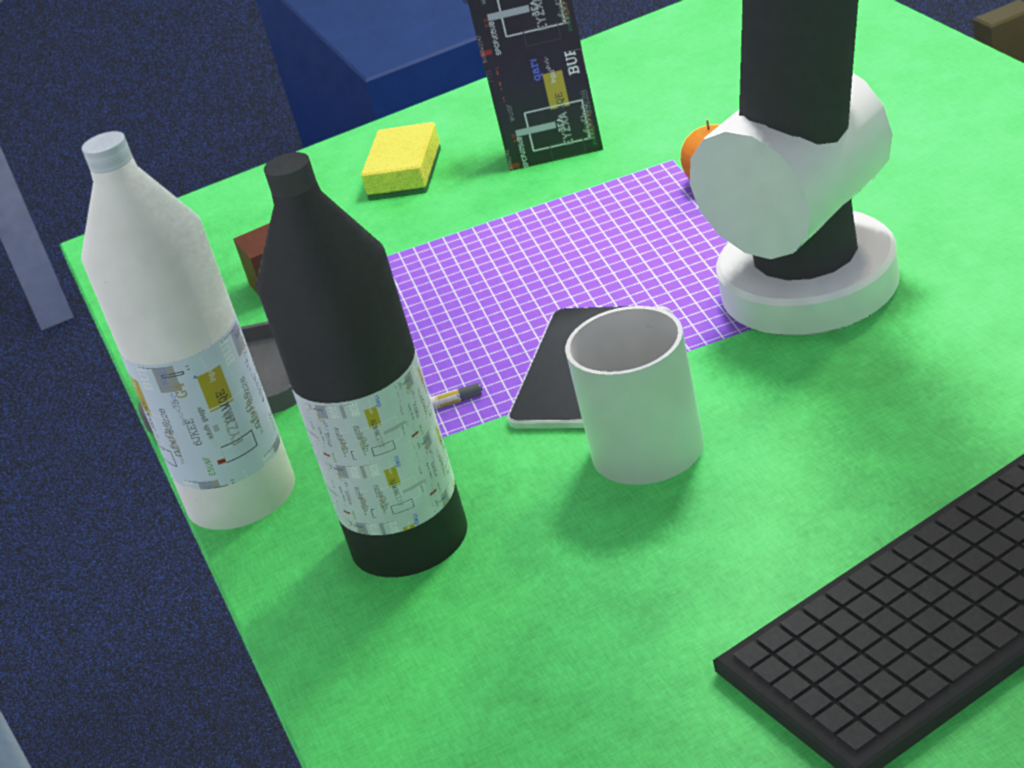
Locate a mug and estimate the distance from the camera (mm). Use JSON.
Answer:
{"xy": [636, 403], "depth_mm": 1224}

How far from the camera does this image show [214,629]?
2470 millimetres

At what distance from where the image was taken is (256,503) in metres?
1.32

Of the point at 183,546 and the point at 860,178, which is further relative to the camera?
the point at 183,546

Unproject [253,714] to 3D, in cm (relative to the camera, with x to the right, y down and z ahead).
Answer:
(-34.1, 43.6, 230.9)

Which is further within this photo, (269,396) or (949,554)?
(269,396)

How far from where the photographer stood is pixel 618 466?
1.26 m

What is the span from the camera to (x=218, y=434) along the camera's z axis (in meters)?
1.28

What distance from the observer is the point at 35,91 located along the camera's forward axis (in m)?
4.32

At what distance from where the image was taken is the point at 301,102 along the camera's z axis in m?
3.31

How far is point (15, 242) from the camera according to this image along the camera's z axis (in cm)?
319.7

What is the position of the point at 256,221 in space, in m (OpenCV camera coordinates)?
(-0.254, -0.162, 1.742)

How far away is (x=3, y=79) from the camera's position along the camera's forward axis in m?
4.43

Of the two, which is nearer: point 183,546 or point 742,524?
point 742,524

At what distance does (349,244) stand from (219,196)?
72.6 centimetres

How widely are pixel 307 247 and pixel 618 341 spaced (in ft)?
0.93

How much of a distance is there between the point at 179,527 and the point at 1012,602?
181.9cm

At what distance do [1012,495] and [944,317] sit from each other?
0.797ft
